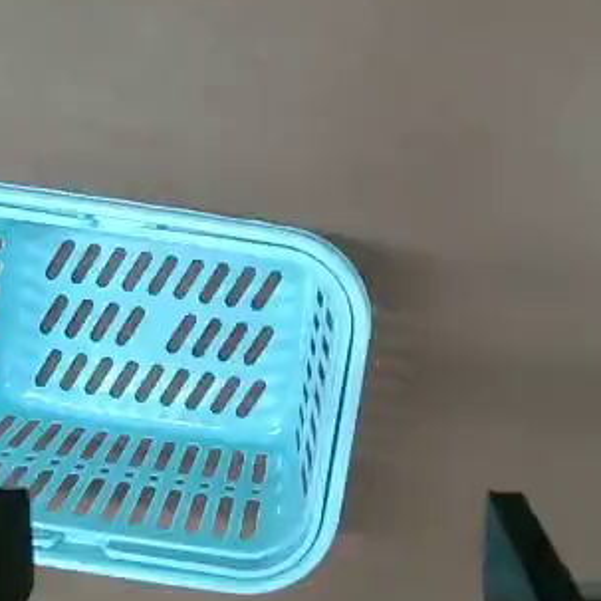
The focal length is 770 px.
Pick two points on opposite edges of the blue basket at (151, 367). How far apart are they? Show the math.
Actual size ~ 23.5 cm
Opposite edges: (68, 568), (123, 203)
Apparent size = sqrt((123 - 68)**2 + (568 - 203)**2) = 369 px
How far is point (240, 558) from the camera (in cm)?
49.7
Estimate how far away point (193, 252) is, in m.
0.640
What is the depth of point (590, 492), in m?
0.658
